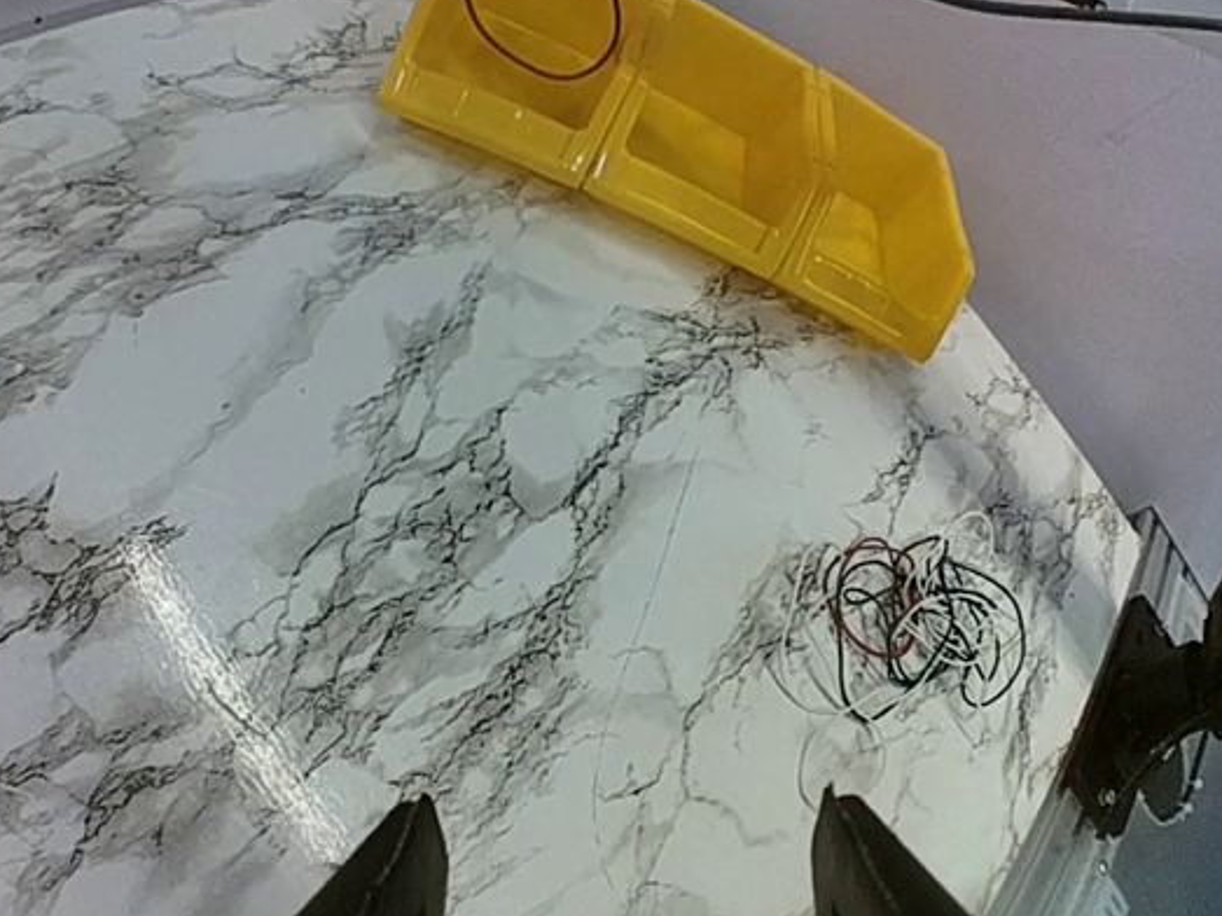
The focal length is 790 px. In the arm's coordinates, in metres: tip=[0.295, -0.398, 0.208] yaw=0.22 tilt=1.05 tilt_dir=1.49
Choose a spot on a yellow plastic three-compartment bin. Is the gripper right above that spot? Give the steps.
Yellow plastic three-compartment bin: at (678, 216)
Spot straight below the gripper: (381, 842)
Error right in the image ≈ 0.113 m
Error up in the image ≈ 0.313 m
Image right, in the arm's axes = (cos(yaw), sin(yaw)) = (cos(0.22), sin(0.22)) = (0.976, 0.218)
Image up, in the arm's axes = (-sin(yaw), cos(yaw)) = (-0.218, 0.976)
Move = error right × image right + error up × image up = 0.113 × (0.976, 0.218) + 0.313 × (-0.218, 0.976) = (0.042, 0.330) m
Target = tip + move = (0.295, -0.398) + (0.042, 0.330) = (0.337, -0.068) m
Length of the move = √(0.042² + 0.330²) = 0.333 m
Lined up (within 0.02 m)? 0.333 ≥ 0.02, so no
